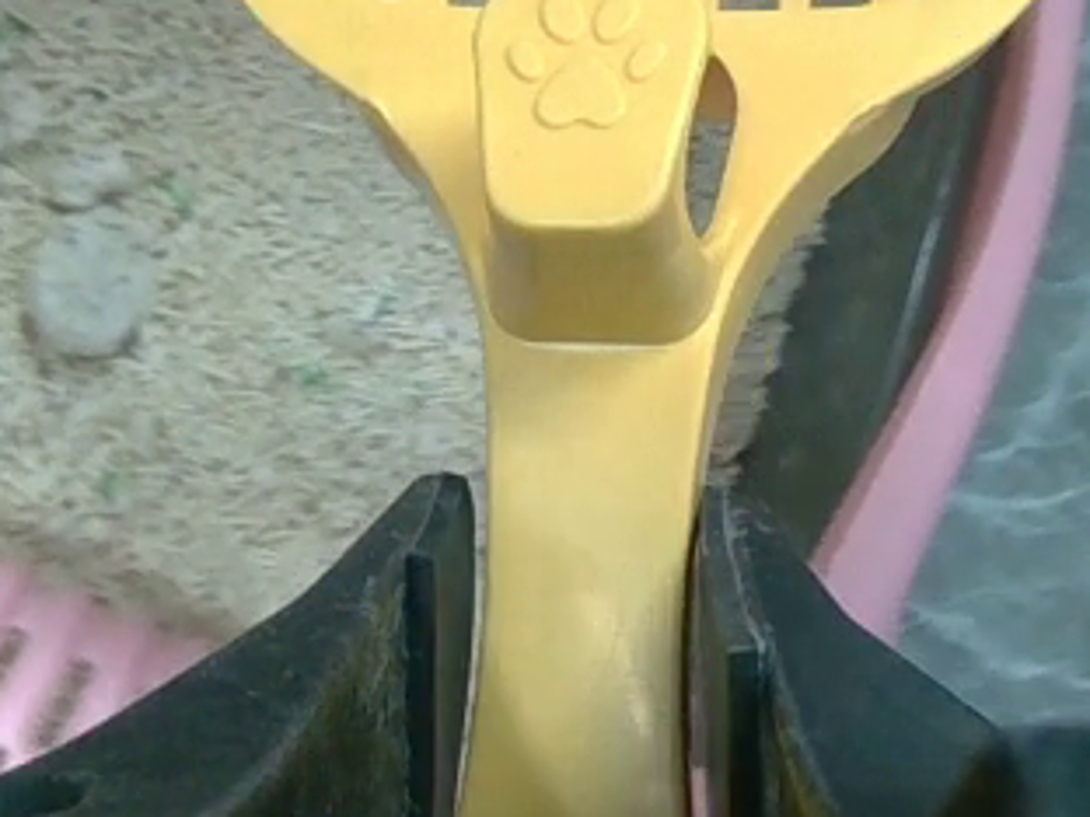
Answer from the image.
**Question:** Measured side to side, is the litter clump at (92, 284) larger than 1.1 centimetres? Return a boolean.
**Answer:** true

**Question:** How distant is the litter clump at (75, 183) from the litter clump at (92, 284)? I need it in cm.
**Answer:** 2.1

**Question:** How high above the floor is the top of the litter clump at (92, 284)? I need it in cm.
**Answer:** 2.9

